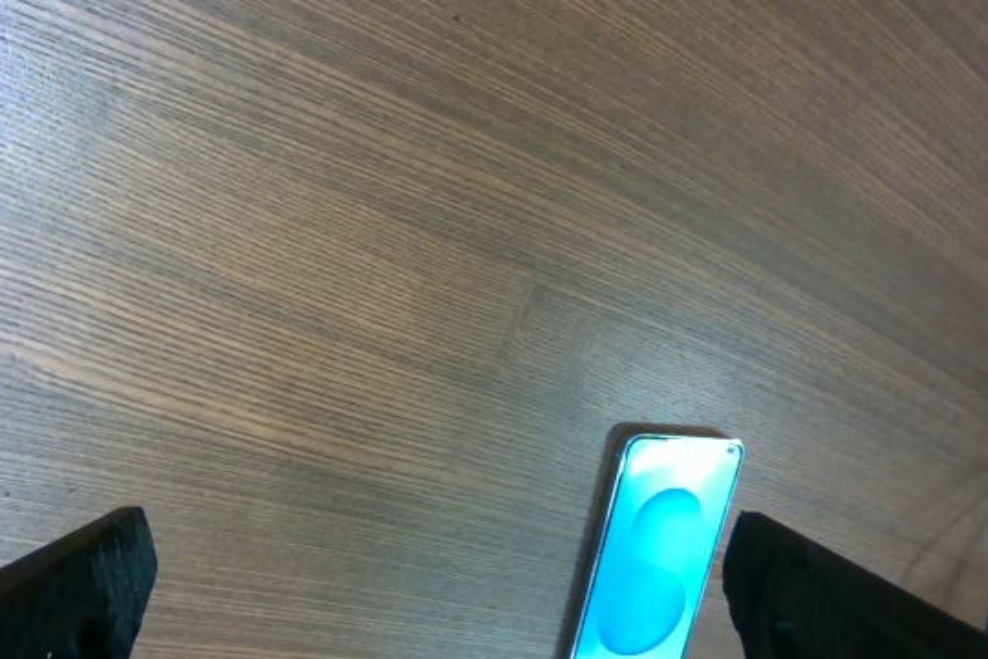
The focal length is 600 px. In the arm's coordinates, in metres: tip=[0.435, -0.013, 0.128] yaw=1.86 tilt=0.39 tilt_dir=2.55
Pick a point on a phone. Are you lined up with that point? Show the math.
Phone: pixel (670, 493)
Where the gripper would land: (333, 344)
Gap right in the picture ~ 0.159 m
Gap up in the picture ~ -0.084 m
Picture right, in the arm's axes = (cos(yaw), sin(yaw)) = (cos(1.86), sin(1.86)) = (-0.285, 0.958)
Picture up, in the arm's axes = (-sin(yaw), cos(yaw)) = (-0.958, -0.285)
Move = gap right * picture right + gap up * picture up = 0.159 * (-0.285, 0.958) + (-0.084) * (-0.958, -0.285) = (0.035, 0.176) m
Goal = tip + move = (0.435, -0.013) + (0.035, 0.176) = (0.470, 0.163) m
Distance to move = sqrt(0.035**2 + 0.176**2) = 0.179 m
Lined up (within 0.02 m)? 0.179 >= 0.02, so no
